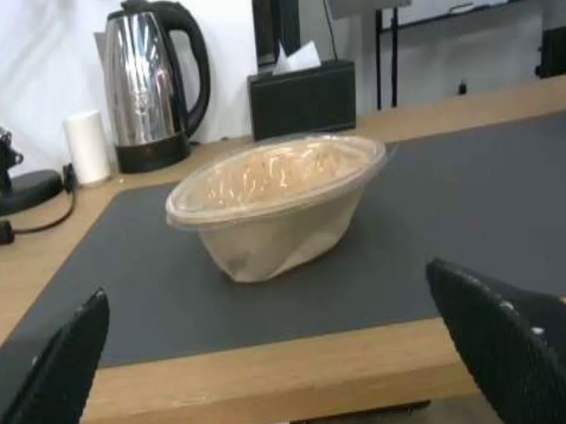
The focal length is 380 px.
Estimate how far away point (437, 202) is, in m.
0.413
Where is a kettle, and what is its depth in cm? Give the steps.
Pixel: (153, 123)
Edge pixels: (106, 90), (209, 73)
Size in pixels = √((209 − 106)² + (90 − 73)²) = 104 px
Actual size ≈ 19.7 cm
Distance from the camera = focal length × actual size / size in pixels = 380 × 19.7 / 104 = 72.0 cm
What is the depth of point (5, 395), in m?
0.079
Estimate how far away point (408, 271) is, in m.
0.313
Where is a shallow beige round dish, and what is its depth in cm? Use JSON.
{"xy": [274, 205], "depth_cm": 28.0}
